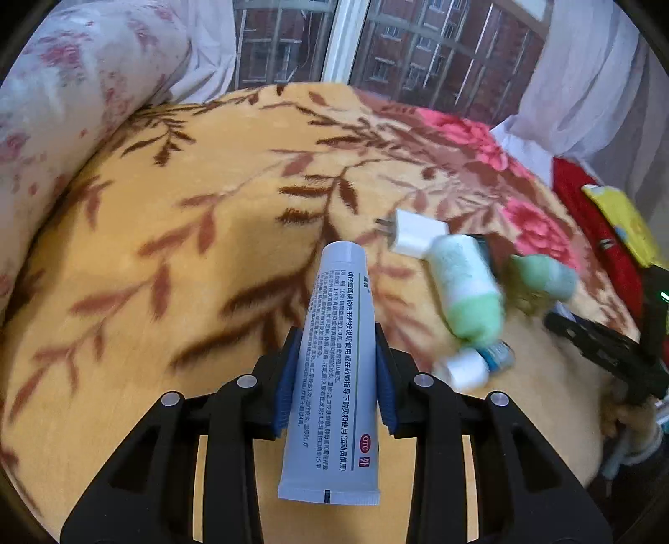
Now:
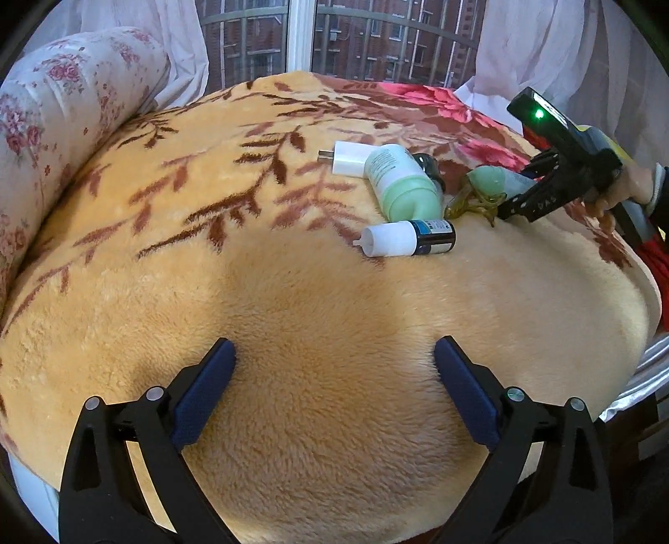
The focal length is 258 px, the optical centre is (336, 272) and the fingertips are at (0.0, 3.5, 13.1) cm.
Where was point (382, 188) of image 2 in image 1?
[453, 295]
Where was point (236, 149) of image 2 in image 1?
[276, 196]
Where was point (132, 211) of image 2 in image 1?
[144, 271]
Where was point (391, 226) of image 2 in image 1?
[466, 359]
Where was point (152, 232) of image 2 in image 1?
[179, 322]
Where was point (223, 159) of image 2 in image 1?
[261, 211]
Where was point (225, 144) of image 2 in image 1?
[259, 183]
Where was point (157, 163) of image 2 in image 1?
[173, 198]
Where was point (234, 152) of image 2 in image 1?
[273, 200]
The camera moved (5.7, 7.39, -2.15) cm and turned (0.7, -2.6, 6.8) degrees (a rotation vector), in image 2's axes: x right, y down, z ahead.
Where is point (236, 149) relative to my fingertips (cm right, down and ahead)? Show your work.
Same point in image 1: (276, 196)
Lens distortion: too large to triangulate
Depth ~ 24.1 cm
Right of the camera ~ -10.8 cm
Down from the camera ~ -13.2 cm
Offset = (right, down, depth) - fingertips = (-10.8, -13.2, 24.1) - (0.0, 3.5, 13.1) = (-10.8, -16.7, 11.0) cm
Between the fingers? no
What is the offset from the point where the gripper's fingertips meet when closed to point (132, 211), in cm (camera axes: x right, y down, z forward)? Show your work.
Same point in image 1: (144, 271)
Lens distortion: too large to triangulate
Depth ~ 17.7 cm
Right of the camera ~ -18.8 cm
Down from the camera ~ -5.6 cm
Offset = (right, down, depth) - fingertips = (-18.8, -5.6, 17.7) - (0.0, 3.5, 13.1) = (-18.8, -9.1, 4.6) cm
Between the fingers? no
